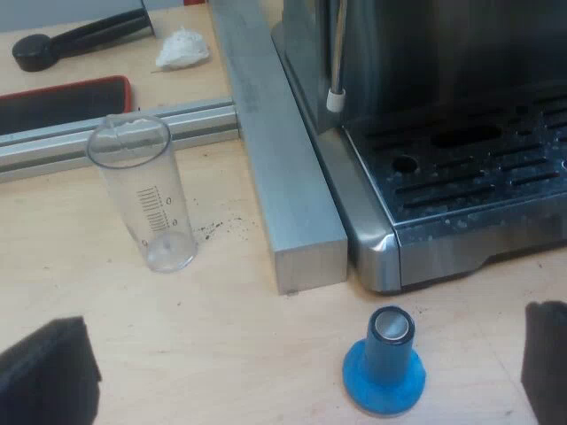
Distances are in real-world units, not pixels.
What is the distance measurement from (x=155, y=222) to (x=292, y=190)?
0.098 metres

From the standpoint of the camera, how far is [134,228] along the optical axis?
367 mm

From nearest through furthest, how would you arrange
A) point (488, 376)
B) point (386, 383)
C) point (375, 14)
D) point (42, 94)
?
1. point (386, 383)
2. point (488, 376)
3. point (375, 14)
4. point (42, 94)

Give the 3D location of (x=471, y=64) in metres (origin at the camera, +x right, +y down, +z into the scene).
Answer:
(0.139, -0.124, 0.416)

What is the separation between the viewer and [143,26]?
2.022 feet

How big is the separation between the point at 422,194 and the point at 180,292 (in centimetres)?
18.6

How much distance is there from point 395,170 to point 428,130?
0.171 ft

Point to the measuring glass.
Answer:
[142,190]

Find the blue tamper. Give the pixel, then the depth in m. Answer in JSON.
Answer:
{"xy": [384, 363], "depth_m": 0.299}

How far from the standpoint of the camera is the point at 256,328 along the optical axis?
0.370 m

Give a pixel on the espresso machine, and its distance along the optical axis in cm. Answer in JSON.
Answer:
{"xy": [461, 159], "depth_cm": 39.1}

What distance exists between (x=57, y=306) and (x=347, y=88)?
0.869 feet

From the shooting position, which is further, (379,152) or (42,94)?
(42,94)

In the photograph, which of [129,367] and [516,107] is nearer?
[129,367]

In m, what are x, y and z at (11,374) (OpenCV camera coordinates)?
(-0.047, 0.025, 0.091)

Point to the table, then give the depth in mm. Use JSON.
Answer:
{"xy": [221, 354], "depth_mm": 358}

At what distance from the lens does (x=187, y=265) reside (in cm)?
40.9

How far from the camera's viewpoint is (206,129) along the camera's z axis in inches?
19.34

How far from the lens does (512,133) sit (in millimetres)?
408

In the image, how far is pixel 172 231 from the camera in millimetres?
377

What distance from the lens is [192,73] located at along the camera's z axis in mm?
578

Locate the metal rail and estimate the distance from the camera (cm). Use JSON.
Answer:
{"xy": [283, 177], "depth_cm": 39.5}

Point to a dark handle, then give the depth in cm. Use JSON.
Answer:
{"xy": [80, 40], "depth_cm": 60.1}
